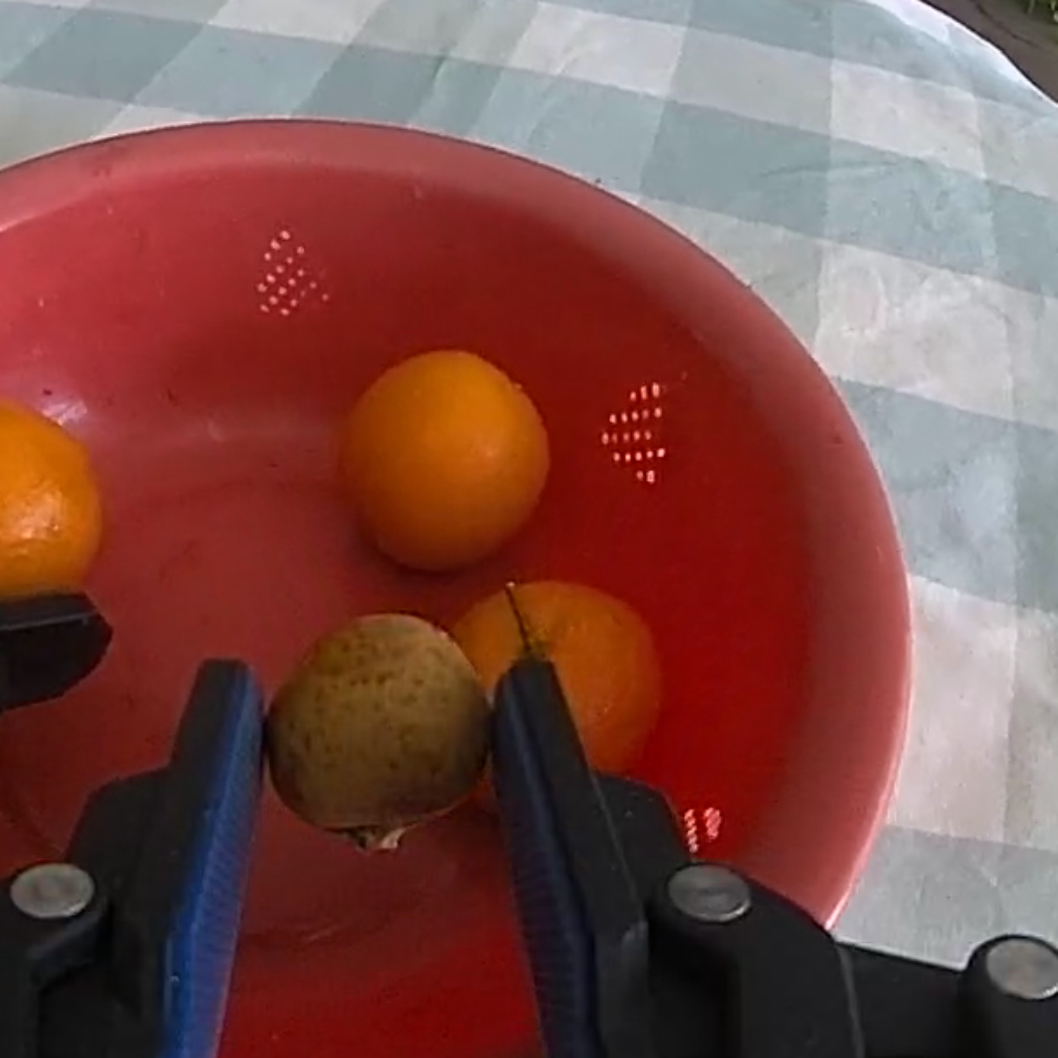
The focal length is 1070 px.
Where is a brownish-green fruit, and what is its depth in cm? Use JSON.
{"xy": [372, 735], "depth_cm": 11.8}
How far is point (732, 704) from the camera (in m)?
0.148
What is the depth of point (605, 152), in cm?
30.7
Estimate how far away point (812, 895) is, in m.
0.108
